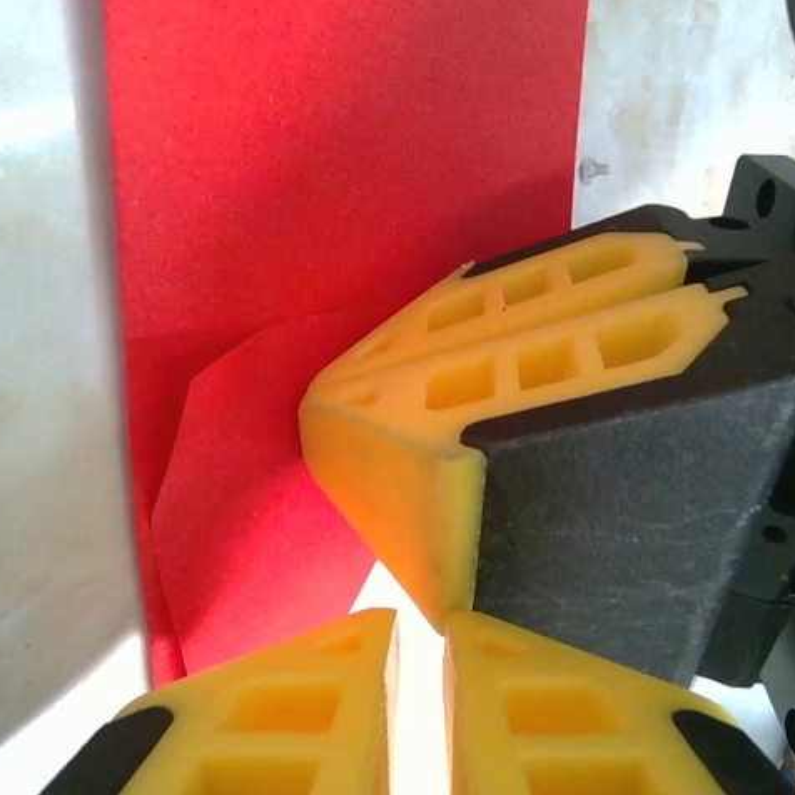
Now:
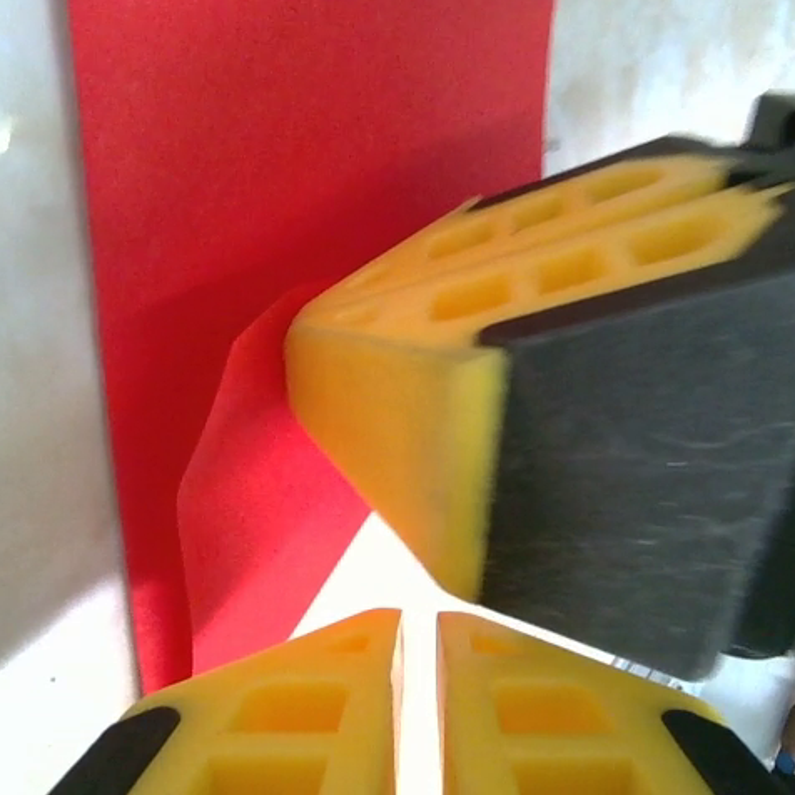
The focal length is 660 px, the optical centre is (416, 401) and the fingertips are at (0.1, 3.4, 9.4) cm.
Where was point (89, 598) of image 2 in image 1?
[134, 635]
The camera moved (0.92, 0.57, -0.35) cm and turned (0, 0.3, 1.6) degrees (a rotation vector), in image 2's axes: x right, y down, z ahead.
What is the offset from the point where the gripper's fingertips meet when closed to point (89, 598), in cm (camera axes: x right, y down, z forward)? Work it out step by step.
Match in image 1: (134, 635)
Lens distortion: small
Without the rotation = (134, 635) rotated by (0, -0.3, -1.6) degrees = (137, 643)
Shift in x = 137 - 89 = 48 px
Pixels from centre = 137 - 416 = -279 px
Depth = (focal length × move right - pixels from centre × move ahead) / shift = (660 × 0.92 - (-279) × (-0.35)) / 48 = (607.2 - 97.65) / 48 = 509.55 / 48 = 10.6 cm
Right of the camera = (x - centre x) × depth / focal length = (89 - 416) × 10.6 / 660 = -5.3 cm
Down from the camera = (y - centre y) × depth / focal length = (598 - 401) × 10.6 / 660 = 3.2 cm
From the fingertips = (right, down, depth) - fingertips = (-5.3, 3.2, 10.6) - (0.1, 3.4, 9.4) = (-5.4, -0.2, 1.2) cm
Between the fingers? no
